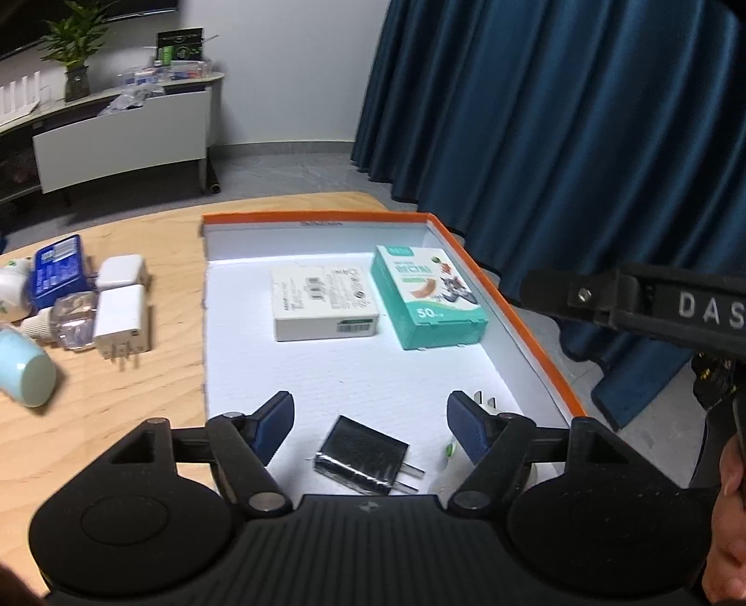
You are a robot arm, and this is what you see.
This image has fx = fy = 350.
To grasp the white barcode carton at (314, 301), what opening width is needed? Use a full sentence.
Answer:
Measured across, the white barcode carton at (314, 301) comes to 7.4 centimetres.
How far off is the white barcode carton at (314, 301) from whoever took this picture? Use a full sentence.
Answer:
From the viewpoint of this photo, the white barcode carton at (314, 301) is 24.6 centimetres away.
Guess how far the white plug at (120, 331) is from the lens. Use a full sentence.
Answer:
In camera coordinates, the white plug at (120, 331) has a depth of 19.3 centimetres.
